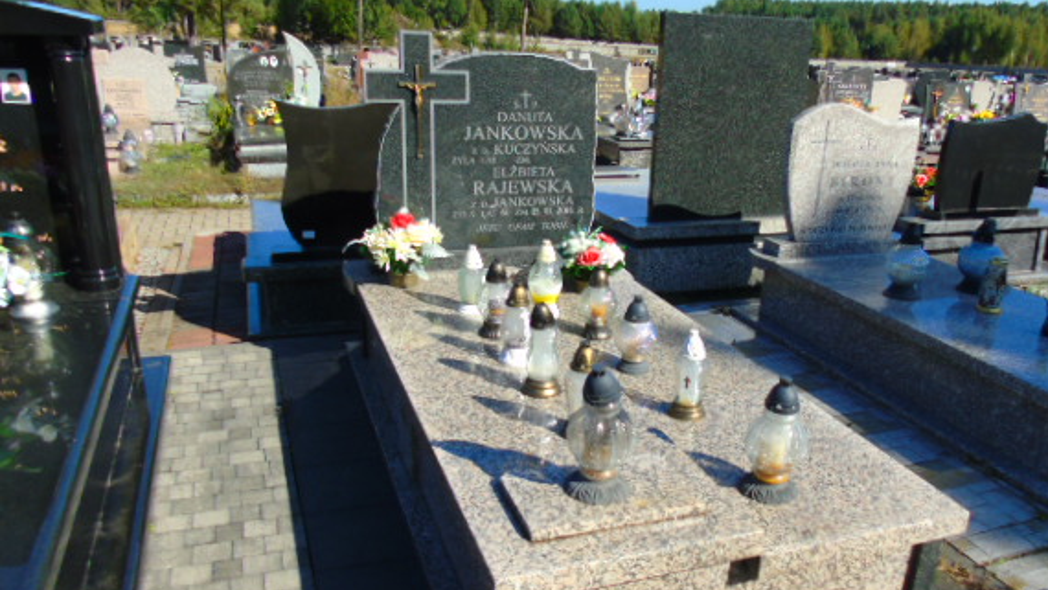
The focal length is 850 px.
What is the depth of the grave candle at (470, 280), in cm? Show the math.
Edges: (473, 244), (469, 316)
Real size ≈ 27.5 cm
Size in pixels = √((473 − 469)² + (316 − 244)²) = 72 px
Depth = focal length × real size ÷ size in pixels = 850 × 27.5 ÷ 72 = 324.7 cm
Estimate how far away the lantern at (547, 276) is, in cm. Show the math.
Edges: (549, 239), (549, 306)
Real size ≈ 26.4 cm
Size in pixels = 306 − 239 = 67 px
Depth = focal length × real size ÷ size in pixels = 850 × 26.4 ÷ 67 = 334.9 cm
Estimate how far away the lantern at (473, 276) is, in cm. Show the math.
Edges: (473, 244), (469, 316)
Real size ≈ 27.5 cm
Size in pixels = √((473 − 469)² + (316 − 244)²) = 72 px
Depth = focal length × real size ÷ size in pixels = 850 × 27.5 ÷ 72 = 324.7 cm
